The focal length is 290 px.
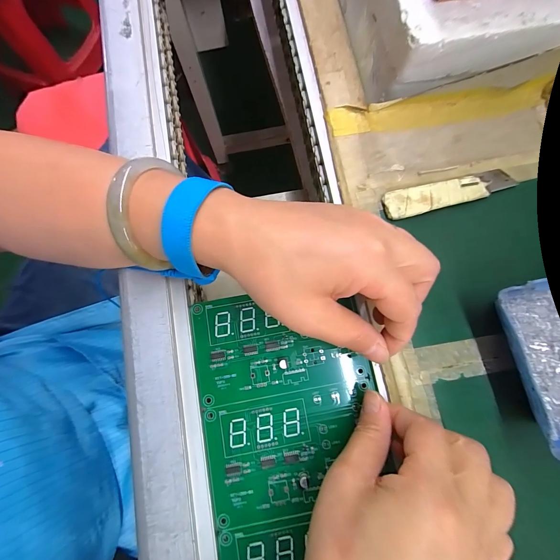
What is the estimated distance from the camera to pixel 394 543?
12.5 centimetres

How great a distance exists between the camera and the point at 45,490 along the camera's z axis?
0.571ft

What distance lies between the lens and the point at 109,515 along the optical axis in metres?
0.24

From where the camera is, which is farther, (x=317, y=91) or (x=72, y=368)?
(x=72, y=368)

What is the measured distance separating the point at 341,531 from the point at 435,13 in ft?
1.12

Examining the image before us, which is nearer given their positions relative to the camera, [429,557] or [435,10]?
[429,557]

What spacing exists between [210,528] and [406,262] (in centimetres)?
20.5

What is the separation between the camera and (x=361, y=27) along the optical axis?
0.29 m

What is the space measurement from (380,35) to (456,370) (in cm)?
28.8

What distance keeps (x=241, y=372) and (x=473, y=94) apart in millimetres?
299

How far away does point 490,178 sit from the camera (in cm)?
22.9

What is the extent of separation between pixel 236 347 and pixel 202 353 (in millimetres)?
25

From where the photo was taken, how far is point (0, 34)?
0.95m

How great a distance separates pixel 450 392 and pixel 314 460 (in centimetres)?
10.2

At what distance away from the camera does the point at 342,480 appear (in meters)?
0.15

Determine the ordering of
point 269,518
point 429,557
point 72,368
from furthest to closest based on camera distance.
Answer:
1. point 72,368
2. point 269,518
3. point 429,557

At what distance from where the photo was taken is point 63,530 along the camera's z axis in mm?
179

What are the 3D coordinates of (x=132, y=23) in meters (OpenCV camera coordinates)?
(-0.133, -0.230, 0.264)

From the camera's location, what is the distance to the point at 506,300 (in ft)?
0.59

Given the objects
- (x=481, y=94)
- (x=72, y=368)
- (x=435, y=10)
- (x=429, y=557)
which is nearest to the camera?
(x=429, y=557)

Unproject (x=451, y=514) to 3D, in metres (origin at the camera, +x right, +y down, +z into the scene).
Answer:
(0.074, 0.101, 0.126)

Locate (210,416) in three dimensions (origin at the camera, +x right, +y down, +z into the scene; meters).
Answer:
(-0.049, 0.096, 0.206)

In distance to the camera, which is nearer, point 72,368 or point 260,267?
point 260,267
